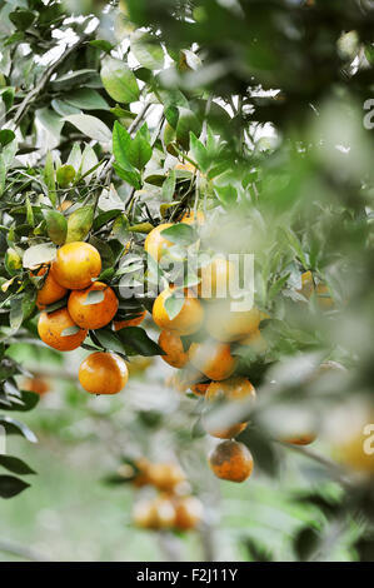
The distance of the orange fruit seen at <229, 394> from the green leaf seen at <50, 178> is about 12.9 inches.
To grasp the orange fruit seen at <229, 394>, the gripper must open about 2.8 inches.
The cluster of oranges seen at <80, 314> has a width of 3.8 inches.
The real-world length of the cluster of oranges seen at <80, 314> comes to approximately 6.9 inches.
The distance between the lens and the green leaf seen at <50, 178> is 44.3 inches.
